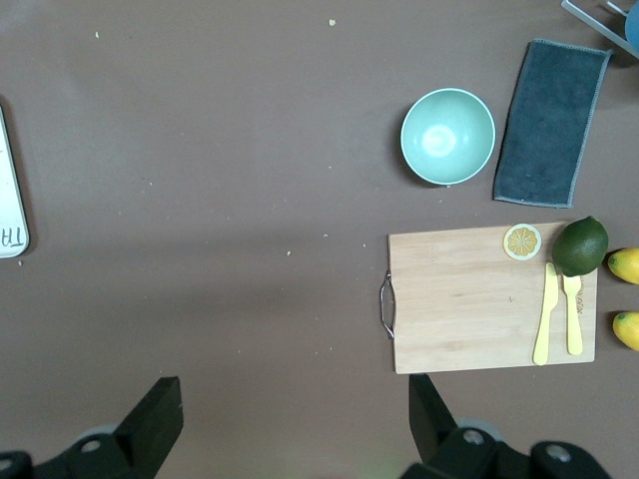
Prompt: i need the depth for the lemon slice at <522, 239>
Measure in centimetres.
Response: Roughly 60.2 cm.

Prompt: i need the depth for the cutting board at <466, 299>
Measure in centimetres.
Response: Roughly 62.0 cm.

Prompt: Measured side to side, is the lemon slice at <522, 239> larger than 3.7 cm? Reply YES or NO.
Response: YES

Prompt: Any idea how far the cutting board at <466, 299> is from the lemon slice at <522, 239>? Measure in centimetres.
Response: The distance is about 12.7 cm.

